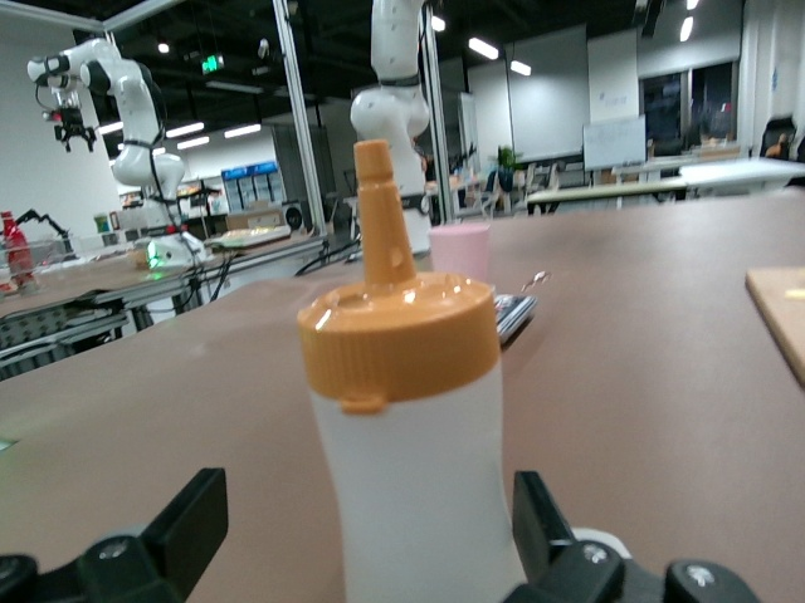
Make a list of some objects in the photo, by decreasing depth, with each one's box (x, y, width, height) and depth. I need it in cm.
1. pink cup: [430, 224, 59, 57]; 56.7 cm
2. orange-capped squeeze bottle: [298, 141, 227, 462]; 11.3 cm

